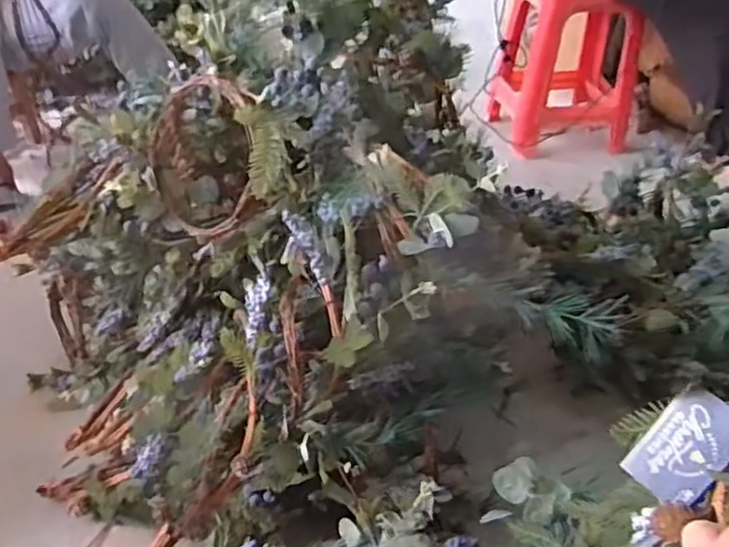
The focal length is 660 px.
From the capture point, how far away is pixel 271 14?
943 mm

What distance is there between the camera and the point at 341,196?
2.601 feet

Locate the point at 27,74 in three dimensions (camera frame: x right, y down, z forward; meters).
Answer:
(-0.899, -0.523, 1.781)

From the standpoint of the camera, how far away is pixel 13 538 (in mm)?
928

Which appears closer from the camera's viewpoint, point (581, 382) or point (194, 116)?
point (194, 116)

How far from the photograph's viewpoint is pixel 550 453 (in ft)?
3.562

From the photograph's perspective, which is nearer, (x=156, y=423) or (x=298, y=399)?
(x=298, y=399)

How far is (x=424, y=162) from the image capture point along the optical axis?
93.3cm

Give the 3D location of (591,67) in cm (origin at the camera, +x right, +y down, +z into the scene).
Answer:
(82.1, -73.9, 252.4)

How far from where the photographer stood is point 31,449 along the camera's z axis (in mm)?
1057

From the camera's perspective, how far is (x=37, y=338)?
1.241 meters

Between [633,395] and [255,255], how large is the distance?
0.712 meters

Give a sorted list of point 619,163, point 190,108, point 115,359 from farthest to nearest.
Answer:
point 619,163
point 115,359
point 190,108

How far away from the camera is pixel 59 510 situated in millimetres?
975

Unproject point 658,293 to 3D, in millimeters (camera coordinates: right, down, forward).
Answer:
(491, 38, 1125)

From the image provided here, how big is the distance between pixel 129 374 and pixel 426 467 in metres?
0.499

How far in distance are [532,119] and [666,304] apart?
4.030 ft

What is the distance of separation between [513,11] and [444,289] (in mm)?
1824

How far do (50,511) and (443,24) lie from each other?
3.245 ft

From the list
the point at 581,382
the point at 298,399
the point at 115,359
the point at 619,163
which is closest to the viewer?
the point at 298,399

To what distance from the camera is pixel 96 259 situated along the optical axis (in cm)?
110.3

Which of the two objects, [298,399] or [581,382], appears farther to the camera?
[581,382]

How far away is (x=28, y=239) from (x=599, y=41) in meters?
2.181
